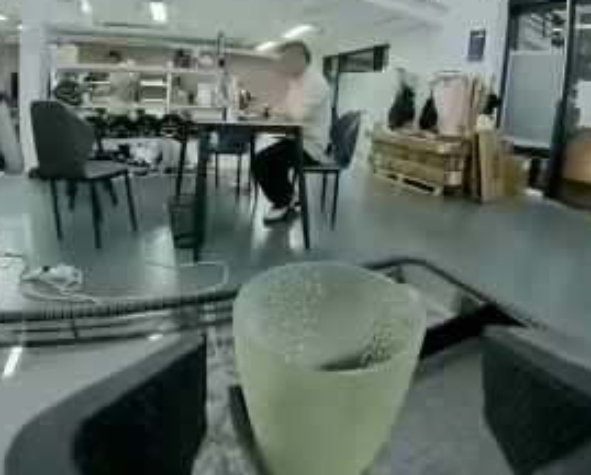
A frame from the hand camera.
Relative to the camera, the surface at column 306, row 141 sits at a depth of 2.09 metres.
Of the surface at column 262, row 183 and the surface at column 581, row 188, the one in front from the camera's view is the surface at column 262, row 183.
The range from the camera to the surface at column 299, row 150 is 1.76 metres.
The surface at column 491, row 148 appears at a camera distance of 2.98 metres.
